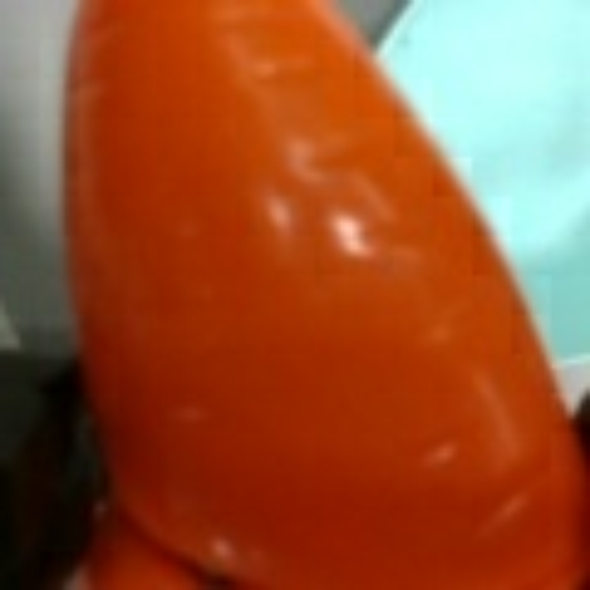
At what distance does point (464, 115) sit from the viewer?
9.49 inches

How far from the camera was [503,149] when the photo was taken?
9.84 inches

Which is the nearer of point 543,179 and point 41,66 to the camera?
point 41,66

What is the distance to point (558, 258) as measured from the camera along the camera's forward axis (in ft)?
0.880

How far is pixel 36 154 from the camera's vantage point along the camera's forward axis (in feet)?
0.735

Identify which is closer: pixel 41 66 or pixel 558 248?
pixel 41 66

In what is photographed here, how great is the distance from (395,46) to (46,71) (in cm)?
10.0

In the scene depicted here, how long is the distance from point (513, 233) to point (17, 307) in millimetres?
171

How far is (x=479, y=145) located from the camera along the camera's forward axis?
0.247 meters

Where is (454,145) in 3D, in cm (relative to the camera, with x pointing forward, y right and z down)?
(24.5, 4.4, -5.7)

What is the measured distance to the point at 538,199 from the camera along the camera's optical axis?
10.29 inches

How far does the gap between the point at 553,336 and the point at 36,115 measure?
17.4cm

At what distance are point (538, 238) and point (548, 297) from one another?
22 millimetres

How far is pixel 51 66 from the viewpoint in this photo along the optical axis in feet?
0.700

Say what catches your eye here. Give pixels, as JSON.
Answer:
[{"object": "carrot", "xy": [307, 322]}]

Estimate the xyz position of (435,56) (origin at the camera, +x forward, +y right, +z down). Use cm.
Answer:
(22.8, 3.5, -8.0)

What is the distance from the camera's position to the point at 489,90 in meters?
0.238
